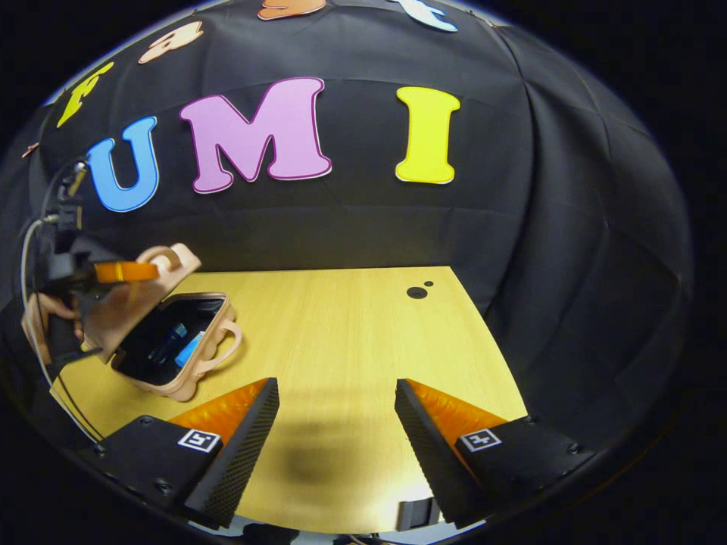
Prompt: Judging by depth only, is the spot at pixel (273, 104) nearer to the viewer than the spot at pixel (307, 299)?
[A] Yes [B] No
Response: [A]

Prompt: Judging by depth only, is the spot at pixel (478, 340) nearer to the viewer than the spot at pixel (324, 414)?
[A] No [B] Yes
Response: [A]

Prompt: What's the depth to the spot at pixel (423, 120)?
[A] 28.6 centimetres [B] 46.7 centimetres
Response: [B]

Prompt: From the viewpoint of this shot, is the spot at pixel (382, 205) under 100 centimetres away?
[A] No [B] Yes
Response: [B]

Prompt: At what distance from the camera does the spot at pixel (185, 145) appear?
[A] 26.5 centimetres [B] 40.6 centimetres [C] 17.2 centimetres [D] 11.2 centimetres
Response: [B]

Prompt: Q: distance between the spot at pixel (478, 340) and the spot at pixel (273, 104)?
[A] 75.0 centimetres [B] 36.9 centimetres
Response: [A]

